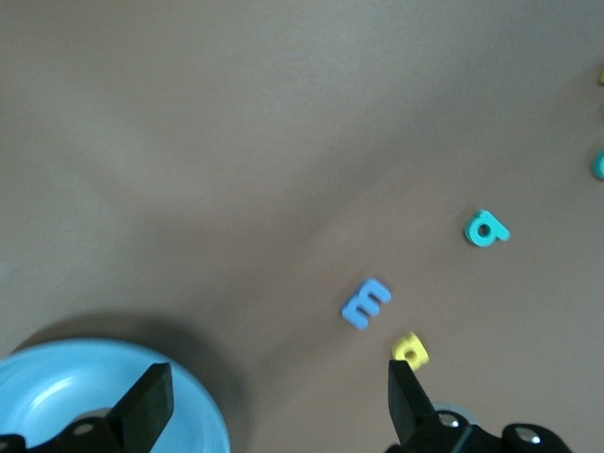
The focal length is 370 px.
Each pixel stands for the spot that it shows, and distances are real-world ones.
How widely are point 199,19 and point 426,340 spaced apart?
0.947 ft

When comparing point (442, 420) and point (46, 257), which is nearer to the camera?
point (442, 420)

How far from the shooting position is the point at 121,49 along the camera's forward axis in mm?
229

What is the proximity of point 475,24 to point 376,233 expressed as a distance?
162mm

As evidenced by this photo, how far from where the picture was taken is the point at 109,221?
0.818 feet

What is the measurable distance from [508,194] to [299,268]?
6.77 inches

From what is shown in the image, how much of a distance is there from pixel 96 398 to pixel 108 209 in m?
0.142

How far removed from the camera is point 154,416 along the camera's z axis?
0.433 feet

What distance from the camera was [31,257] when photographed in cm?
24.7

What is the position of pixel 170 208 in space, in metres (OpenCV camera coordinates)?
(-0.093, -0.016, 0.253)

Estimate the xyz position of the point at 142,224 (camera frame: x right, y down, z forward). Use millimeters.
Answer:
(-113, -4, 253)

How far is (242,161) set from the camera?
25.3 cm

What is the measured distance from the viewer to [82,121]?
23.4 centimetres

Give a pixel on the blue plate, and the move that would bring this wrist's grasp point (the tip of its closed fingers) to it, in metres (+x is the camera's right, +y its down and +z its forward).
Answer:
[57,387], offset (-0.170, 0.052, 0.099)

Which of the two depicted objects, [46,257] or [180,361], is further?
[180,361]

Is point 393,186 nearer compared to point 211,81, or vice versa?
point 211,81

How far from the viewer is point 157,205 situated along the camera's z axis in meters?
0.251

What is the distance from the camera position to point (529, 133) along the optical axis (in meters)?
0.275
